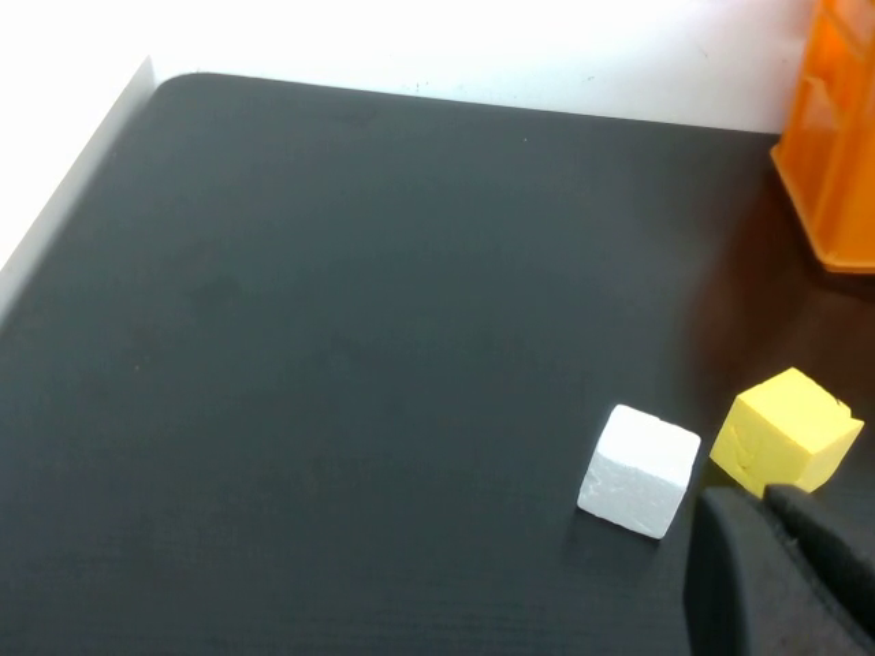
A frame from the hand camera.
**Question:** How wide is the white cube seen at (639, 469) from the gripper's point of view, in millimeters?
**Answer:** Approx. 37 mm

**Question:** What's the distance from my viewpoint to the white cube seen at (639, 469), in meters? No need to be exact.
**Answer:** Approx. 0.32 m

